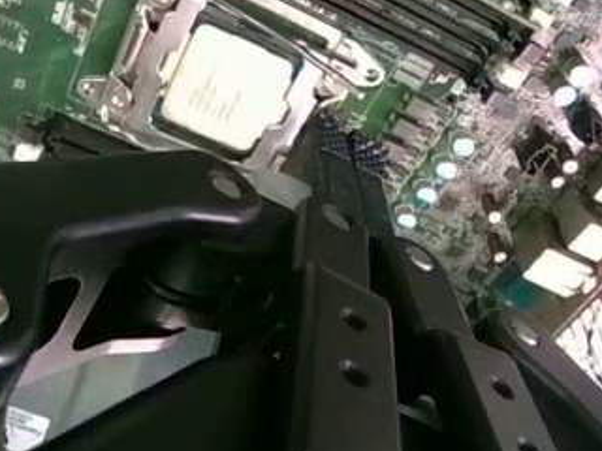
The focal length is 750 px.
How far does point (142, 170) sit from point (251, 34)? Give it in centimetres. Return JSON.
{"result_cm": 17}
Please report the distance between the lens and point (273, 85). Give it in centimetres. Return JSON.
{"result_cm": 28}
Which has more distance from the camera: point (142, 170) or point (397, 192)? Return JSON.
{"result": "point (397, 192)"}
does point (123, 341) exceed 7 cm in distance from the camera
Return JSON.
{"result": true}
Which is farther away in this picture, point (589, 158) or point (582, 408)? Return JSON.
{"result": "point (589, 158)"}
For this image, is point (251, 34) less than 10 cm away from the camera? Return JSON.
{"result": false}
